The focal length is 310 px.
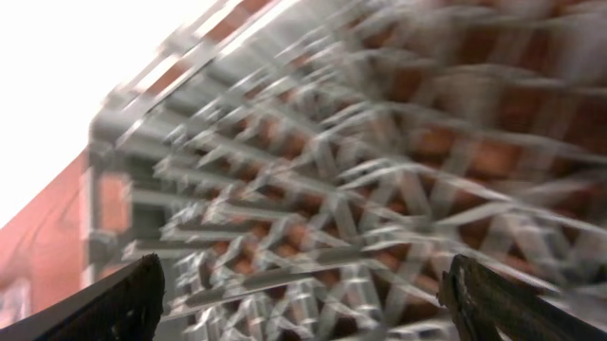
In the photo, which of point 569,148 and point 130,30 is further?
point 130,30

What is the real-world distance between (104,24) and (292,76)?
9.40 inches

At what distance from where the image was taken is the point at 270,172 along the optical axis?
0.29 meters

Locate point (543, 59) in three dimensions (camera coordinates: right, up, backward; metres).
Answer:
(0.151, 0.068, -0.189)

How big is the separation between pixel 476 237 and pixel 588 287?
5.3 cm

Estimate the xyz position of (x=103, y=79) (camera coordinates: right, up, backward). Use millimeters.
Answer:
(-270, 124, -418)

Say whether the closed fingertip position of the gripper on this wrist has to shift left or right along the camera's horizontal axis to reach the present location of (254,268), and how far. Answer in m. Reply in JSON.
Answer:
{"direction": "left", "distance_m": 0.041}

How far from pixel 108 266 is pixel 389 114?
277 mm

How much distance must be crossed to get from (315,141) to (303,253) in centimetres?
9.4

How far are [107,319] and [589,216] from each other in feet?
0.71

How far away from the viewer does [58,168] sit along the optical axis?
0.57m

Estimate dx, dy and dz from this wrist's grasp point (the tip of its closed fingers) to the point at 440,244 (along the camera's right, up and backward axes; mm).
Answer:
(90, -14, -102)

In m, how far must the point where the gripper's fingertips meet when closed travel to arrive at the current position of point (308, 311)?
0.16

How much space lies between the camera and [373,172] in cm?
23.0

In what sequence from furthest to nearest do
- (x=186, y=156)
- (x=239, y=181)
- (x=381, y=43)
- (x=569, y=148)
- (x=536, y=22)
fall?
1. (x=186, y=156)
2. (x=239, y=181)
3. (x=381, y=43)
4. (x=536, y=22)
5. (x=569, y=148)

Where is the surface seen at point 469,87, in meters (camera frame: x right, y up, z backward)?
(0.116, 0.056, -0.209)

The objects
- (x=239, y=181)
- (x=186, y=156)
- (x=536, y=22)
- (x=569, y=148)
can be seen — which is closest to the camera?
(x=569, y=148)

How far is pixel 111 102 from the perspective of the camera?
1.018ft

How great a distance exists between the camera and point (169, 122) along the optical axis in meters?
0.36

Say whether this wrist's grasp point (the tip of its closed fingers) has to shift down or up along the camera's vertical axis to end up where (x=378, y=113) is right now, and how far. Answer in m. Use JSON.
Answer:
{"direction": "up", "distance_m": 0.078}

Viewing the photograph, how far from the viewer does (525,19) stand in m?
0.20

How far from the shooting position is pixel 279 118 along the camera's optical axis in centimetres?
29.1

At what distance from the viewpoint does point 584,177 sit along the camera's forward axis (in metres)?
0.17

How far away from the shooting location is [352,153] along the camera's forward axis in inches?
9.63

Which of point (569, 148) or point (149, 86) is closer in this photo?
point (569, 148)

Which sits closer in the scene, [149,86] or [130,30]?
[149,86]

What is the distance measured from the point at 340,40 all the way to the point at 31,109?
1.457ft
